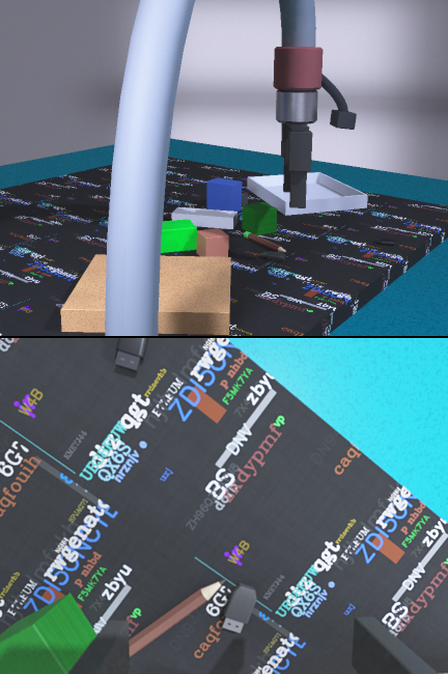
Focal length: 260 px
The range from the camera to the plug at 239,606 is 19.1 cm.
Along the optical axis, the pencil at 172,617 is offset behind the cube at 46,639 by 3.6 cm.
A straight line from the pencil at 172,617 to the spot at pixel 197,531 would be 6.3 cm long.
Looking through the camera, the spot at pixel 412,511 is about 20.4 cm away.
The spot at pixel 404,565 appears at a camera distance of 20.8 cm.
